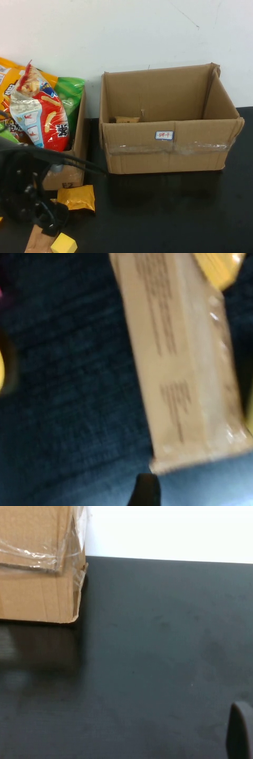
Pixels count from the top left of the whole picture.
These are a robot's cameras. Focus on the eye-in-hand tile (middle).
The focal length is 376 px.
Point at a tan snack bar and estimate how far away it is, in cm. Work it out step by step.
Pixel: (182, 359)
Edges: (135, 363), (231, 345)
Span in the image = √((231 - 135)² + (363 - 345)²) = 98 px
True span ≈ 5.2 cm
Depth = focal length × true span / span in the image = 376 × 5.2 / 98 = 20.0 cm
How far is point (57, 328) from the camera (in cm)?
21.9
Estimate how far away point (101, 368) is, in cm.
22.1
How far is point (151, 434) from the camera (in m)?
0.221
